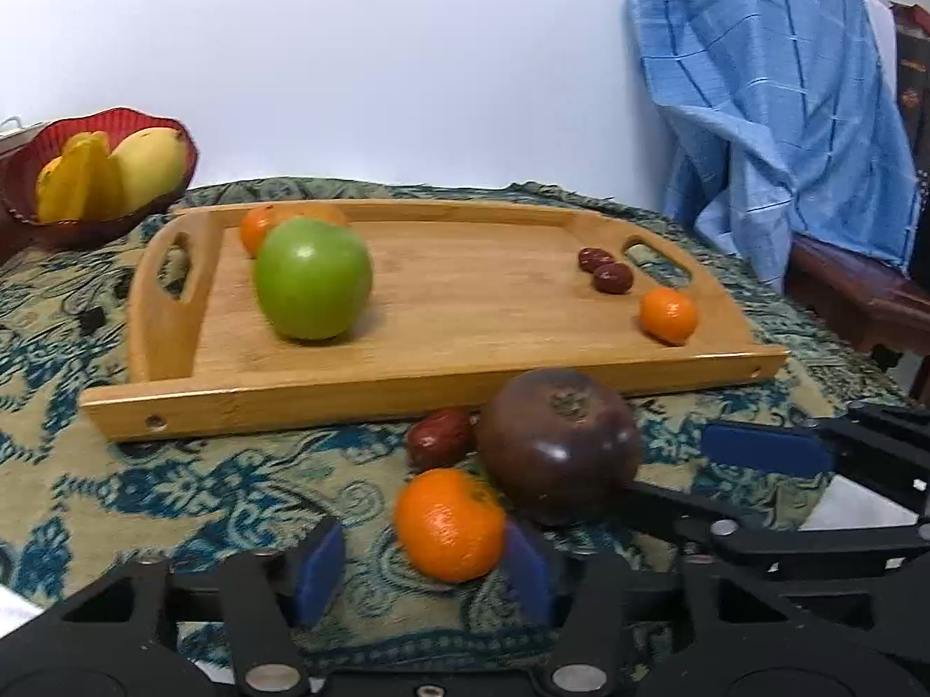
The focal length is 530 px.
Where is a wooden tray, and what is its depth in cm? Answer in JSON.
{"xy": [432, 394], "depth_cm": 22.3}
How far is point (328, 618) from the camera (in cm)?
15.9
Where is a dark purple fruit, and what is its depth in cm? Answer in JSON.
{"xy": [558, 441], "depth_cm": 18.3}
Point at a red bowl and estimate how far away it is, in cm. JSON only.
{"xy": [142, 120], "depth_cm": 48.8}
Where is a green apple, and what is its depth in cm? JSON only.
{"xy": [312, 278], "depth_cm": 23.0}
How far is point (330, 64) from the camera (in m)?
0.608
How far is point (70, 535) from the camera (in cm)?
16.2
